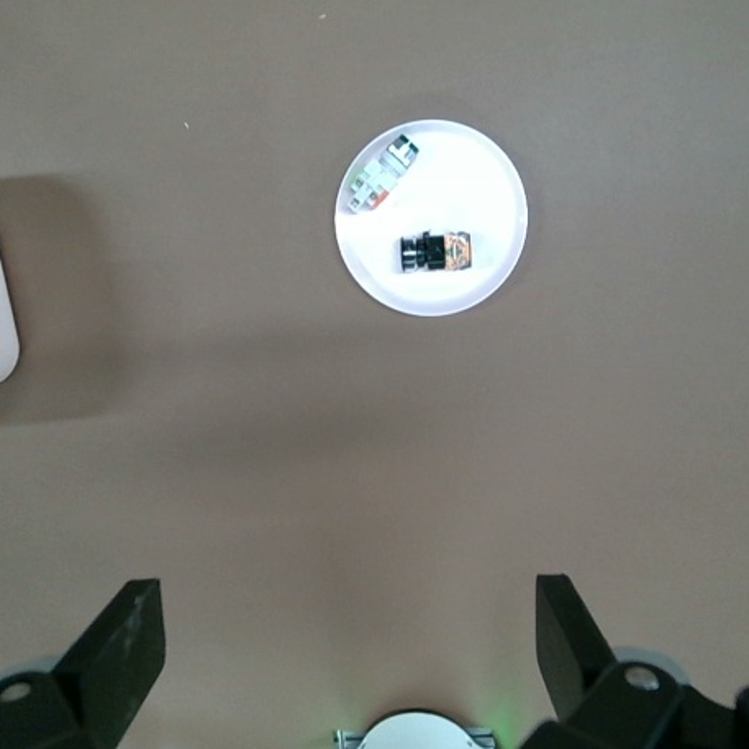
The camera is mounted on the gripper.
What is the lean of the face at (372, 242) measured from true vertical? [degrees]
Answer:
85°.
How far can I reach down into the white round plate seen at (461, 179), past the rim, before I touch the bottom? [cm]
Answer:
1.1 cm.
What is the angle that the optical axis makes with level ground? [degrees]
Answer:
76°.
